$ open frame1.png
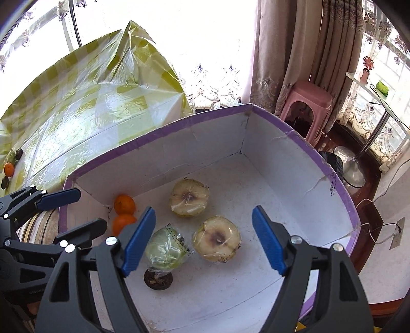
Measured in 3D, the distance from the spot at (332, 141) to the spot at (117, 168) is one hundred seventy-four centimetres.
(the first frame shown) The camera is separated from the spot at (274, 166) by twenty-four centimetres.
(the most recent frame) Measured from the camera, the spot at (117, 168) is twenty centimetres away.
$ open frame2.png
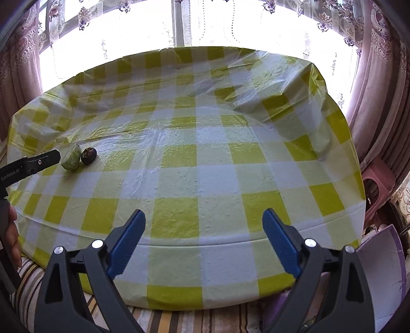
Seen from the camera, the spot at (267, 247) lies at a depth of fifteen centimetres.
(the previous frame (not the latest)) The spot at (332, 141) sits one hundred eighteen centimetres from the camera.
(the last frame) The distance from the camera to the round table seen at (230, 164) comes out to twenty-four centimetres.
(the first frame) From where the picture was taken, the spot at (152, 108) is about twenty-three centimetres away.
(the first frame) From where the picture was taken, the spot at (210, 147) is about twenty-six centimetres away.
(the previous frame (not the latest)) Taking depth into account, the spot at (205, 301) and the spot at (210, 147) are twenty-four centimetres apart.
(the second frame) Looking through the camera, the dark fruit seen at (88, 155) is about twenty-four centimetres away.
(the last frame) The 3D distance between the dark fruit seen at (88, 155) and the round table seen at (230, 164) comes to twenty-six centimetres.
